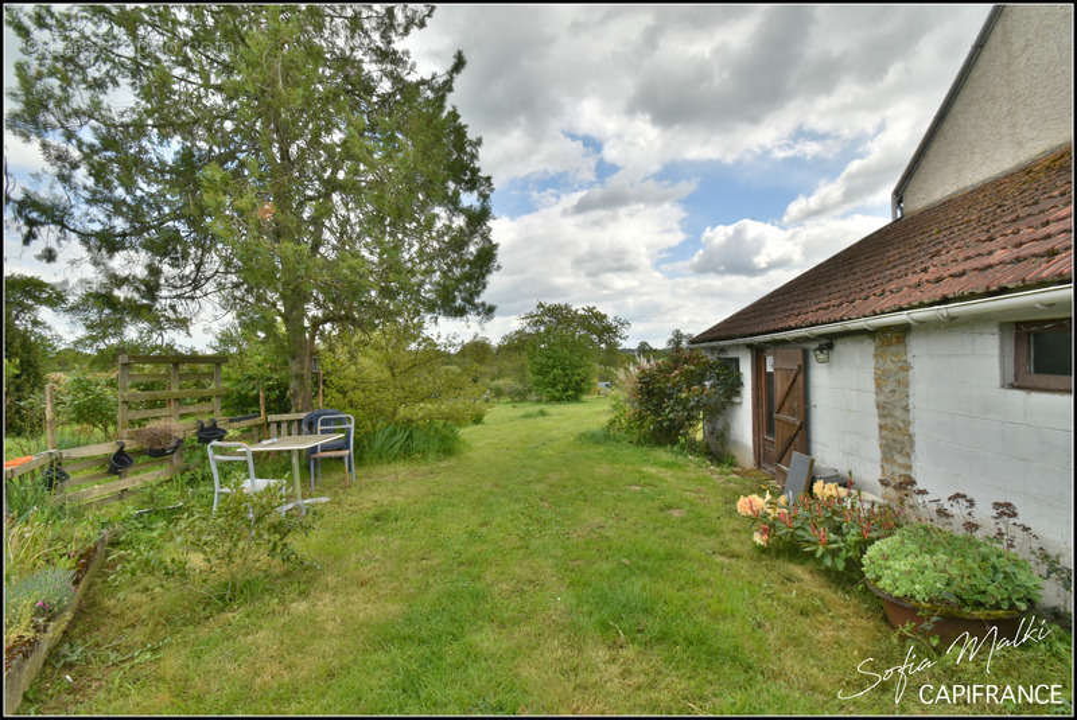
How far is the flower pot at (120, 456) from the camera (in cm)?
469.1
